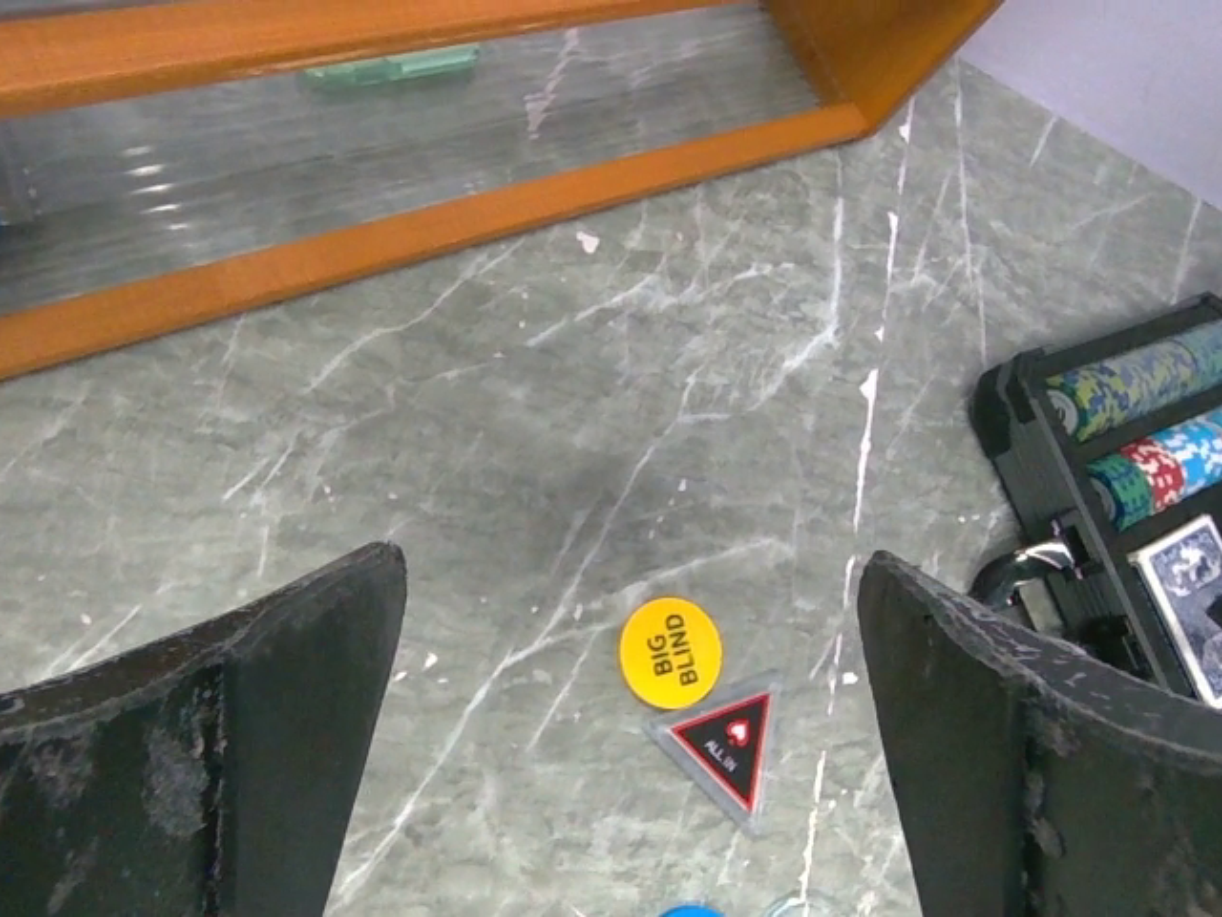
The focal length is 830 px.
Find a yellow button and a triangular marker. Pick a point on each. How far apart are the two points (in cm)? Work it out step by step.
Yellow button: pixel (671, 654), depth ≈ 37.9 cm
Triangular marker: pixel (715, 734), depth ≈ 37.2 cm
Difference in the image plane ≈ 4.0 cm
Depth difference = 37.9 - 37.2 = 0.7 cm
Total distance = sqrt(difference in the image plane^2 + depth difference^2) = sqrt(4.0^2 + 0.7^2) = 4.1 cm
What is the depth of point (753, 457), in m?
0.43
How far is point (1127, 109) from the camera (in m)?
0.60
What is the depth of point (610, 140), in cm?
45.0
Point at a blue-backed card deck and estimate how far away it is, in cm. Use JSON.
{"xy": [1188, 568], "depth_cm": 44.5}
